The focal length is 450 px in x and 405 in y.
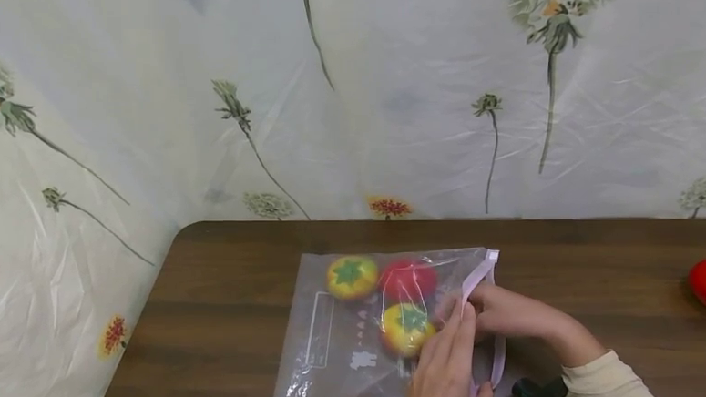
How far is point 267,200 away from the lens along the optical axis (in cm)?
69.8

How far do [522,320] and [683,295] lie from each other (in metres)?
0.262

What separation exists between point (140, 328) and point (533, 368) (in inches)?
21.05

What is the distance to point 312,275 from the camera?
2.046 feet

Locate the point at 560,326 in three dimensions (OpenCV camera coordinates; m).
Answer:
(0.207, 0.142, 0.439)

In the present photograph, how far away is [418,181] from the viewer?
630mm

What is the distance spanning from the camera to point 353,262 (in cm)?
59.2

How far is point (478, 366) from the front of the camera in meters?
0.517

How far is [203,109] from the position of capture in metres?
0.556

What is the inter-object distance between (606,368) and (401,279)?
23.4 centimetres

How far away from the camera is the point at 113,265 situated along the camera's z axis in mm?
620

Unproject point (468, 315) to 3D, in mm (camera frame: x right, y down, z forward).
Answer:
(119, 134, 457)

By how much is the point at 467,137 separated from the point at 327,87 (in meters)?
0.182

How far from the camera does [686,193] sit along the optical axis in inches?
24.17

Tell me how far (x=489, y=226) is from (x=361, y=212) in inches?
8.09

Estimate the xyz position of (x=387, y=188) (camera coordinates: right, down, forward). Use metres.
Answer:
(0.050, -0.015, 0.648)

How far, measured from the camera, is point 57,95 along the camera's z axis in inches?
20.63
